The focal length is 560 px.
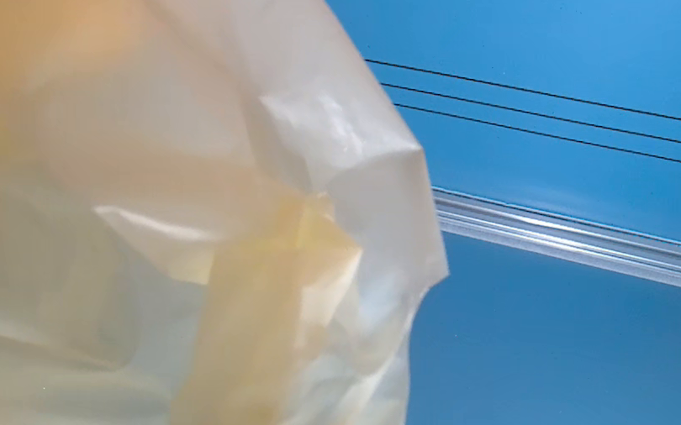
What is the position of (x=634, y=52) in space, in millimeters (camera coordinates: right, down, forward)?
(264, -136, 579)

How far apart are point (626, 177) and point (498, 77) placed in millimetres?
238

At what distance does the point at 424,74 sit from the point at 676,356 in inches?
21.32

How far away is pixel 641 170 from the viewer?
0.742 metres

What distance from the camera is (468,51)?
0.618m

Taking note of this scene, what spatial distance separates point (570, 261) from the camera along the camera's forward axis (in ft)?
2.965

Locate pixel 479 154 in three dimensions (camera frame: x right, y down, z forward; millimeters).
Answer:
(175, -69, 786)

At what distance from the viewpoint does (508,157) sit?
0.777 m

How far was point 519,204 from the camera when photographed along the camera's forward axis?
88.4cm

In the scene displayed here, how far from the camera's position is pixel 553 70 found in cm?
61.9

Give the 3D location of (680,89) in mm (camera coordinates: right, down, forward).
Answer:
(322, -109, 612)

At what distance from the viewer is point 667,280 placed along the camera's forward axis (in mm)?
890

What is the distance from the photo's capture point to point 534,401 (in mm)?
824

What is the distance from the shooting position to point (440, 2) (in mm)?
567
